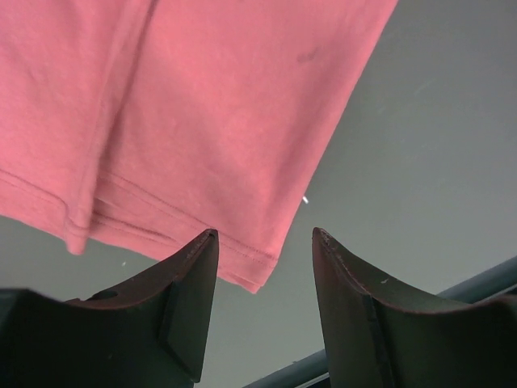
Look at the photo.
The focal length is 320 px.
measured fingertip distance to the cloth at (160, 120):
106 millimeters.
